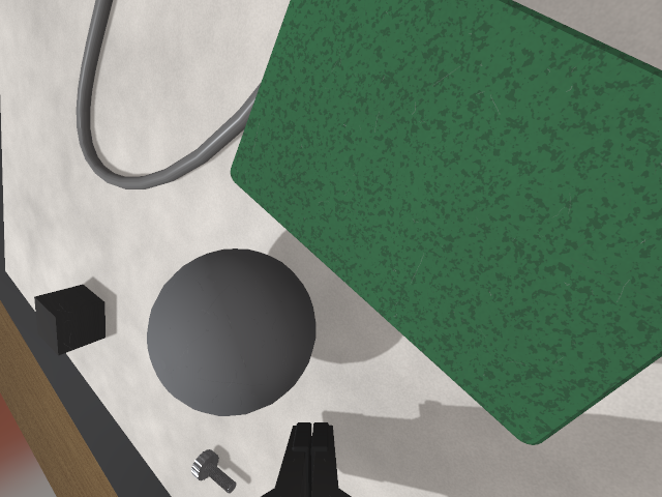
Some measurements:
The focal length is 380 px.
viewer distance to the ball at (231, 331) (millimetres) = 108
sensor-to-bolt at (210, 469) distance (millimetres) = 204
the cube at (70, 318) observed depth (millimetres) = 238
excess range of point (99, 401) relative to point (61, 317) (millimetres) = 65
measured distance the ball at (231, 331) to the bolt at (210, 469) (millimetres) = 139
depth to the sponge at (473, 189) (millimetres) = 75
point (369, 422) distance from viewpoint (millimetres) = 147
